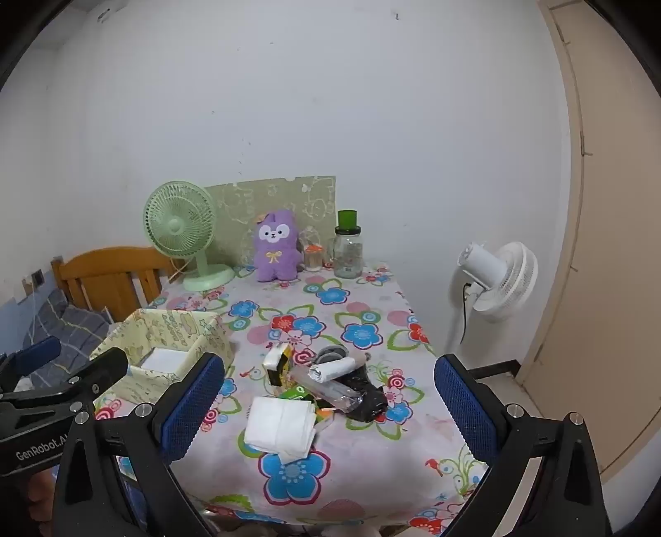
Centered and lined up on top of the white cloth at (281, 426), would the purple plush at (276, 236) extend past both ends of it?
Answer:
Yes.
Is a small leftward camera yaw a good way to centre the yellow cartoon-print fabric box at (170, 325)?
Answer:
Yes.
Is the arm less likely to bump nearby things while moving the purple plush at (276, 236) than while moving the white cloth at (281, 426)?
Answer:
No.
